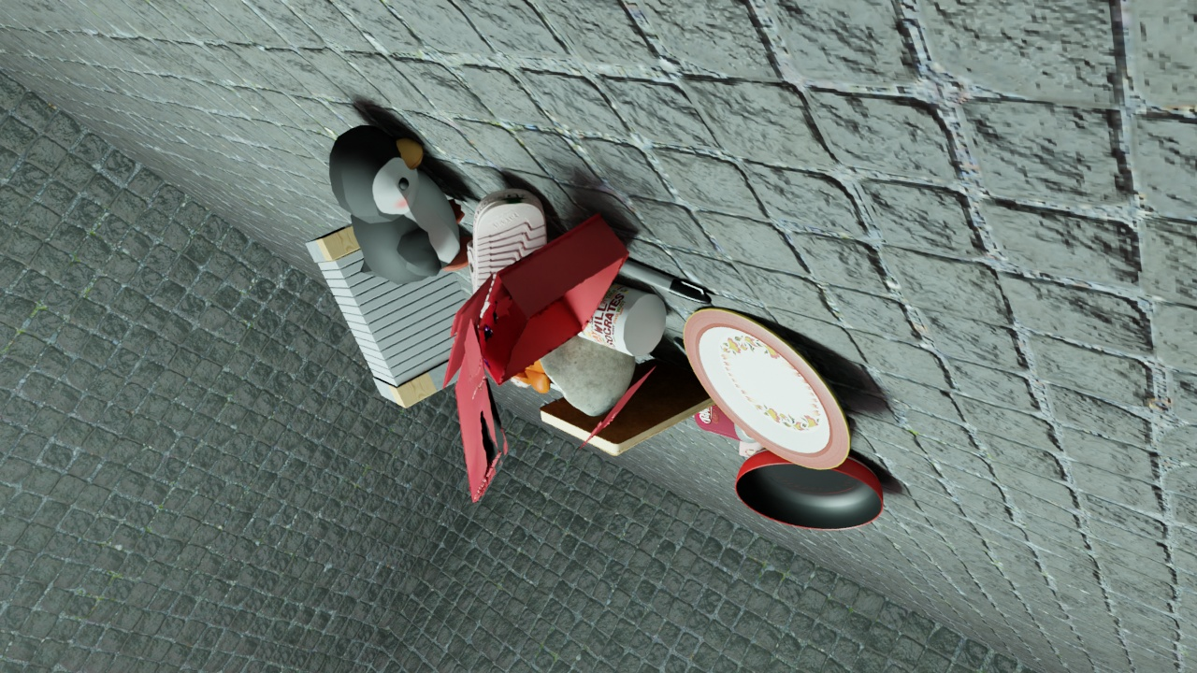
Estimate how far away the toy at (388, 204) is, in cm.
96.6
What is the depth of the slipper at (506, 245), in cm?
97.3
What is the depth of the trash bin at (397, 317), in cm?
120.1
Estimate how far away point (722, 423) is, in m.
1.192
